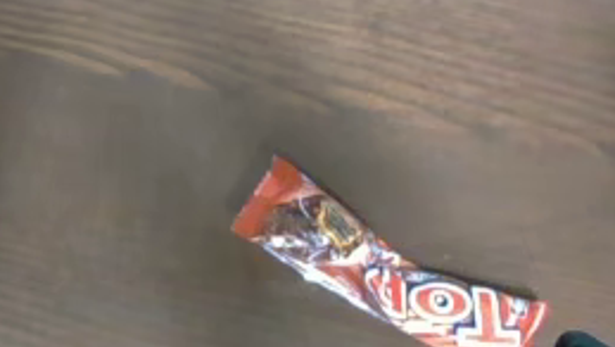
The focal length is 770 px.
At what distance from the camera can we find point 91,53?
48.3 centimetres

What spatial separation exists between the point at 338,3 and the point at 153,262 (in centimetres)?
21.8

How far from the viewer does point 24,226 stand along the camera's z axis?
430 millimetres

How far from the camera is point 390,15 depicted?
526 mm

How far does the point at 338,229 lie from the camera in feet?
1.371

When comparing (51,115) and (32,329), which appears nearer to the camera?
(32,329)

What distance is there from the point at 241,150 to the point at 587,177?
0.693 ft

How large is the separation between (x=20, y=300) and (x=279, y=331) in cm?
14.2

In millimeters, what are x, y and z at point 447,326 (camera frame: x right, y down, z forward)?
(70, 78, 416)

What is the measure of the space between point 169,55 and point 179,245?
0.424ft

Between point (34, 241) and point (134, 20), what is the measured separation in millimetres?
162

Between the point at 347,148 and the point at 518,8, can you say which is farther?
the point at 518,8

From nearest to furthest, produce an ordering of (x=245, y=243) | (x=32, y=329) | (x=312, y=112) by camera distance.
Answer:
(x=32, y=329), (x=245, y=243), (x=312, y=112)

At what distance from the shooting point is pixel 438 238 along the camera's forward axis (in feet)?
1.514

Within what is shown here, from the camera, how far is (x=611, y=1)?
0.556m

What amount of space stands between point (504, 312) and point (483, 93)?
15.1 centimetres

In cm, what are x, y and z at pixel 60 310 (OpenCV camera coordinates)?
(-13.4, 7.4, 41.4)

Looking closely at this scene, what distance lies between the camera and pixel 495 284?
1.492 feet

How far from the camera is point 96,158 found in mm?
454

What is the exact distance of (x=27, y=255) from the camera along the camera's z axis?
0.424 m

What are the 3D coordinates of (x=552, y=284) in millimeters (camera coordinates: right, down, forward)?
(136, 61, 460)

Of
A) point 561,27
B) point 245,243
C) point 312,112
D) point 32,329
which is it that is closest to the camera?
point 32,329

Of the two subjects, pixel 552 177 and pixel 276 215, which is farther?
pixel 552 177
